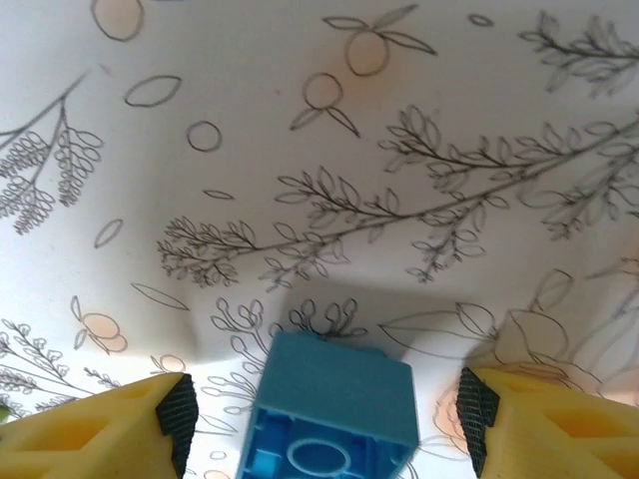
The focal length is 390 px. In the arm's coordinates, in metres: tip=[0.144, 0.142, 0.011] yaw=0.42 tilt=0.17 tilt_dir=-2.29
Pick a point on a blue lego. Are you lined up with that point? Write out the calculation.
Blue lego: at (333, 414)
Spot straight below the gripper: (327, 387)
Offset right in the picture: about 0.004 m
Offset up in the picture: about 0.014 m (measured parallel to the ground, though from here the point appears below the landing spot)
Picture right, in the arm's axes = (cos(yaw), sin(yaw)) = (cos(0.42), sin(0.42)) = (0.913, 0.408)
Picture up, in the arm's axes = (-sin(yaw), cos(yaw)) = (-0.408, 0.913)
Move = offset right * picture right + offset up * picture up = 0.004 * (0.913, 0.408) + 0.014 * (-0.408, 0.913) = (-0.002, 0.014) m
Target = tip + move = (0.144, 0.142) + (-0.002, 0.014) = (0.142, 0.156) m
Length of the move = sqrt((-0.002)^2 + 0.014^2) = 0.014 m
Lined up (within 0.02 m)? 0.014 < 0.02, so yes
